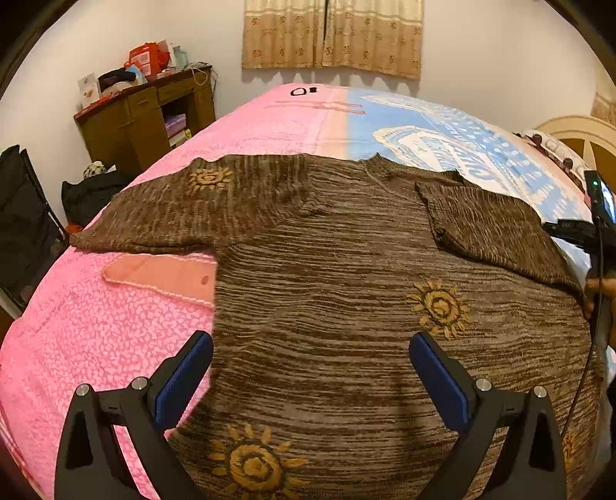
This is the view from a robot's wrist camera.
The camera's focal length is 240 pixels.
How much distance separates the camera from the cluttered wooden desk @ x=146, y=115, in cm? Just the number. 101.7
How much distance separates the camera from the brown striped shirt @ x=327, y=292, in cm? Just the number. 16.8
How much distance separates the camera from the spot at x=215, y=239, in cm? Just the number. 18.3
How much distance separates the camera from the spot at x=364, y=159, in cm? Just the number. 31.4
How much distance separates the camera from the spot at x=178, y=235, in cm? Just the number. 18.9
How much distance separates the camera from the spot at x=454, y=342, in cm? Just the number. 14.2
